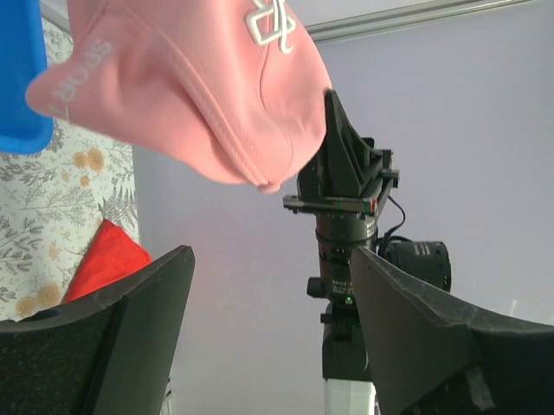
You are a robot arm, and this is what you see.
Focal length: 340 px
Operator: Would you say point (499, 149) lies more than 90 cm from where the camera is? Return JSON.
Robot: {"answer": false}
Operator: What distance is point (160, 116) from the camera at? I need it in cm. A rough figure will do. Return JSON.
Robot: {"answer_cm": 15}
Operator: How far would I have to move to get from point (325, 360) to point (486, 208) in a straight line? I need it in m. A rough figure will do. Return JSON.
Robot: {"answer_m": 0.52}
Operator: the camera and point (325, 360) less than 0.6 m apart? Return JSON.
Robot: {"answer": true}
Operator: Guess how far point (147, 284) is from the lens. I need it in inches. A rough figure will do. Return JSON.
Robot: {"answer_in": 4}
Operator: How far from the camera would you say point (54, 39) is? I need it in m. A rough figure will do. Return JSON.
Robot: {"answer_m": 0.58}
